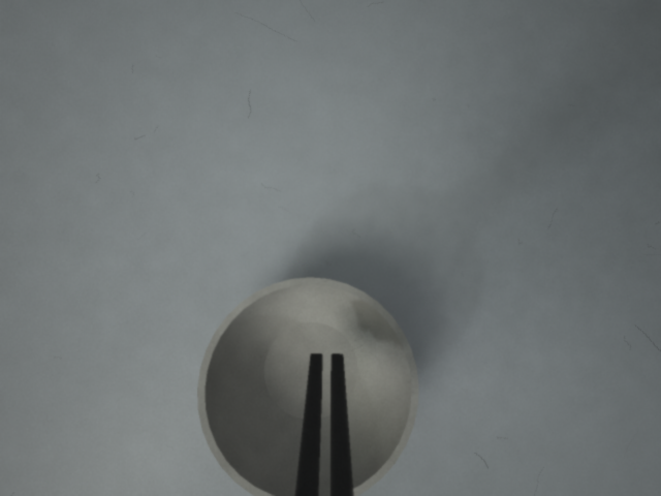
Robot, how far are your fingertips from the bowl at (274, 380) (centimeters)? 3.8 centimeters
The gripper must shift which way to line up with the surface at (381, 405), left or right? right
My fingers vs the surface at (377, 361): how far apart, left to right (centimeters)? right by 2.4 centimeters
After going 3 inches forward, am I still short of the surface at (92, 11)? yes
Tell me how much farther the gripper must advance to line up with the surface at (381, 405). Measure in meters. 0.009 meters
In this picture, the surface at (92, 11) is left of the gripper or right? left
